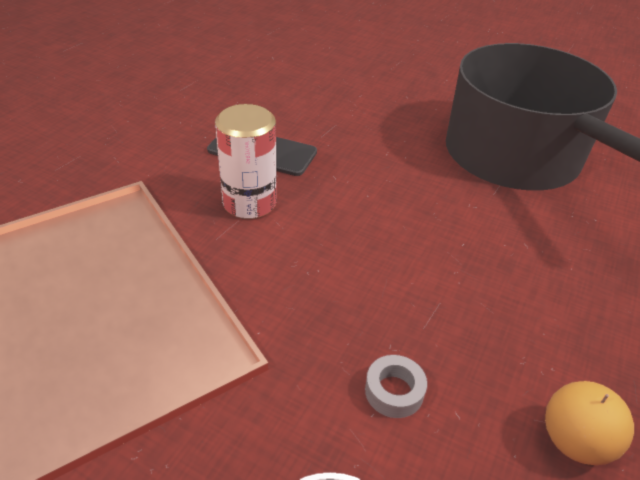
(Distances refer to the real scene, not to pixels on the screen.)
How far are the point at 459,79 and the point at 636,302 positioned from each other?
0.349m

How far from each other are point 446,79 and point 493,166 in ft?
0.959

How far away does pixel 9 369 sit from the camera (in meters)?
0.518

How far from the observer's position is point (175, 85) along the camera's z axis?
923 millimetres

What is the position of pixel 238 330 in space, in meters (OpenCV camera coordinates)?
(-0.079, 0.088, 0.554)

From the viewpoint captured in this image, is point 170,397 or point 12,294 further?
point 12,294

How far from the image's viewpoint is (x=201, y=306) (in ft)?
1.909

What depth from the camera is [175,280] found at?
0.607m

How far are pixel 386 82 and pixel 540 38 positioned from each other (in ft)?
1.260

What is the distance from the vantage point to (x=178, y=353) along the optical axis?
1.767 ft

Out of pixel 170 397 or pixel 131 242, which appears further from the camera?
pixel 131 242

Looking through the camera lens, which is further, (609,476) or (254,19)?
(254,19)

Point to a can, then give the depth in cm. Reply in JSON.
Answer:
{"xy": [247, 160], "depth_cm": 62.7}

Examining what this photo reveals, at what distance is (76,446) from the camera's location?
0.467 metres

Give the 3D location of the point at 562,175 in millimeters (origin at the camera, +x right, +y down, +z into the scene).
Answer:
(317, -84, 748)

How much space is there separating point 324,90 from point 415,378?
1.852 feet

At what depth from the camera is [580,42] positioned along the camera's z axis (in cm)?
111.8

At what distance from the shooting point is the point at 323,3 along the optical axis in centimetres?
121.1
